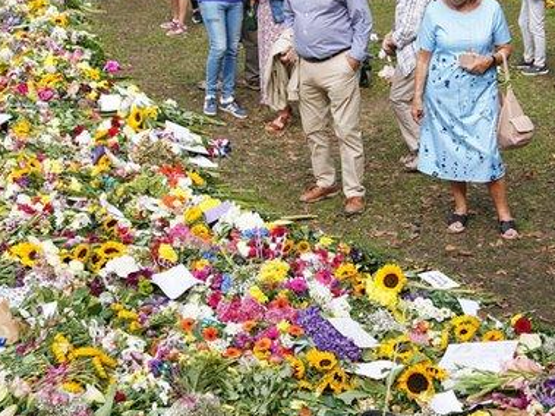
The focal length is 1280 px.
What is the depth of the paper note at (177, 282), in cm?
702.7
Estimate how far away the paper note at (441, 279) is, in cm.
753.5
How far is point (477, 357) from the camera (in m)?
6.188
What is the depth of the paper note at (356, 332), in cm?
647.3
